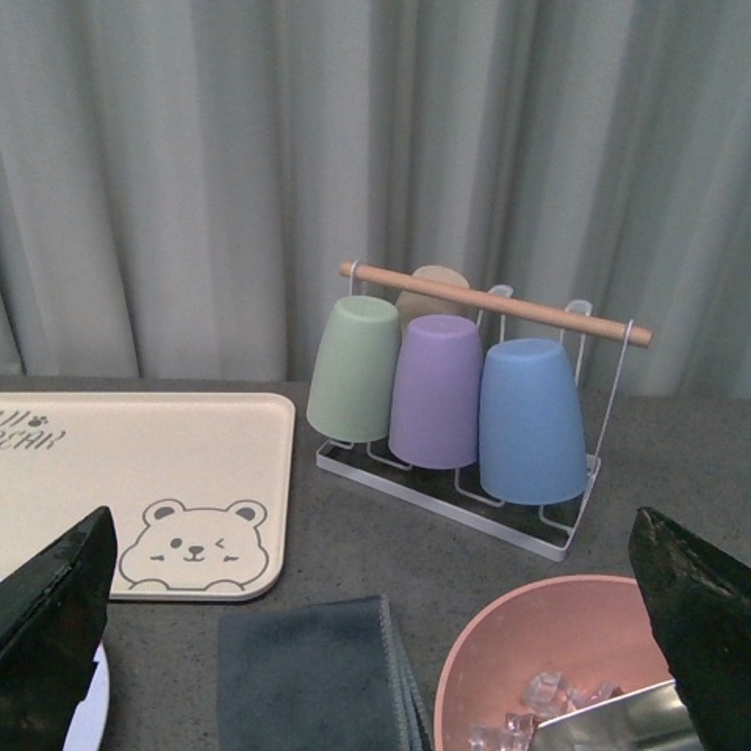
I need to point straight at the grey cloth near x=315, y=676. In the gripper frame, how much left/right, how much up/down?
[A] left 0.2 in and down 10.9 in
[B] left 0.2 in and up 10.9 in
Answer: A
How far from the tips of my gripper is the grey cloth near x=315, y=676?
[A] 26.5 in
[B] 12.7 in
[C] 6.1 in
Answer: B
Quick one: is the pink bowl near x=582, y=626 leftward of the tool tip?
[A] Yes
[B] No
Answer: B
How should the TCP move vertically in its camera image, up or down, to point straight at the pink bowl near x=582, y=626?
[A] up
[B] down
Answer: B
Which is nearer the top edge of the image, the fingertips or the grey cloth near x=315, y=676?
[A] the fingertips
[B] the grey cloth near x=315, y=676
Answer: A
